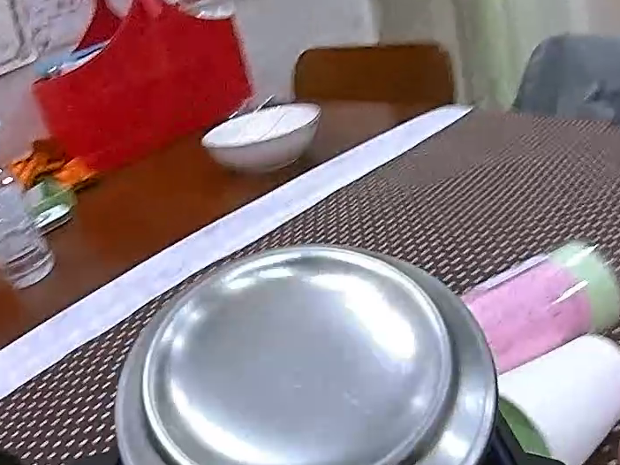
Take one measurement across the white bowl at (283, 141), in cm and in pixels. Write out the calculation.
Real span ≈ 15.0 cm
Opposite edges: (213, 155), (318, 123)
Span in pixels = sqrt((318 - 213)^2 + (155 - 123)^2) = 110 px
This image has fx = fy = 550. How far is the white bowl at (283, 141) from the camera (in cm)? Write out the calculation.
Depth = focal length * real span / span in pixels = 550 * 15.0 / 110 = 75.0 cm
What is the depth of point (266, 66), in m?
1.384
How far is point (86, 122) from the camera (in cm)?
89.0
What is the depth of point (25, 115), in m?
0.974
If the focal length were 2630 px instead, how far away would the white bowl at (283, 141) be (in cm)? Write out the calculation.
Depth = focal length * real span / span in pixels = 2630 * 15.0 / 110 = 358.6 cm
